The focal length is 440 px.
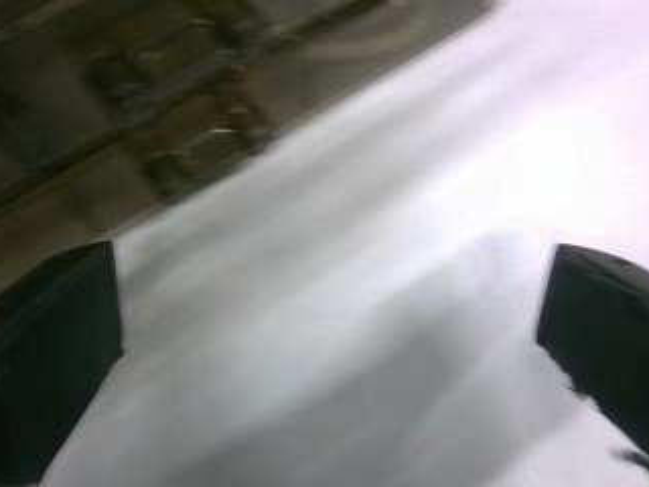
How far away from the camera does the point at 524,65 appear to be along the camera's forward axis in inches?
5.97

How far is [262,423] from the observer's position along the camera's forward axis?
4.28 inches

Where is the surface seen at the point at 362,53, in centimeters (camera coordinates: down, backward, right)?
(-5.6, -13.1, 1.1)

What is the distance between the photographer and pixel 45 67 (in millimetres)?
70

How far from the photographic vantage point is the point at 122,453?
10.4 cm

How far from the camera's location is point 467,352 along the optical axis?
4.67 inches

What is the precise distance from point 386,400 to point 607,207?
87 mm

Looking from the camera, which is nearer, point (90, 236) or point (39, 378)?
point (39, 378)

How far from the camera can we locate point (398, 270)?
0.125 m

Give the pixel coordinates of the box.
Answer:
(163, 112)

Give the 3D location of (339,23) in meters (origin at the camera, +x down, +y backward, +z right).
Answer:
(-0.056, -0.113, 0.004)

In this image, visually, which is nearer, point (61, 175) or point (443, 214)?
point (61, 175)

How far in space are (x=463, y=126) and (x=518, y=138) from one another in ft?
0.056

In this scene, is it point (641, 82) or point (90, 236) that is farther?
point (641, 82)

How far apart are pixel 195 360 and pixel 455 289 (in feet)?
0.238

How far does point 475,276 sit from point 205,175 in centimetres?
8.0

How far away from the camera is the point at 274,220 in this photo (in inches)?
5.00

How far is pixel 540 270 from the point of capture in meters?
0.128
